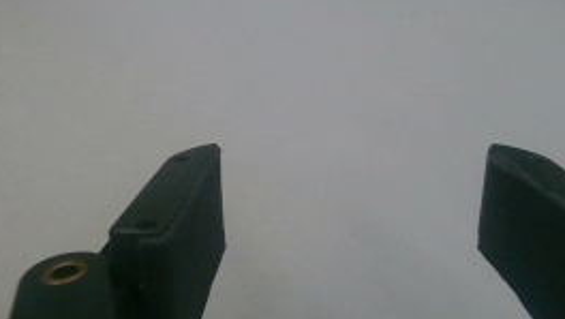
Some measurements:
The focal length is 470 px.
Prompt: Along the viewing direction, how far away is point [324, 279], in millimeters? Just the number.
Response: 169

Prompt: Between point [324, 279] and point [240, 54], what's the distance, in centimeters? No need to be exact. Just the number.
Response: 14

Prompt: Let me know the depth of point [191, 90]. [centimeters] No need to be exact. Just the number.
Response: 23

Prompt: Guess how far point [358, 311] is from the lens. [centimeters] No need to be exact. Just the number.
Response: 16

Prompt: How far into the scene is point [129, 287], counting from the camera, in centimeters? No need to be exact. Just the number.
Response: 7

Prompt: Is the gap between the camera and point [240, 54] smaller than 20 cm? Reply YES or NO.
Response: NO

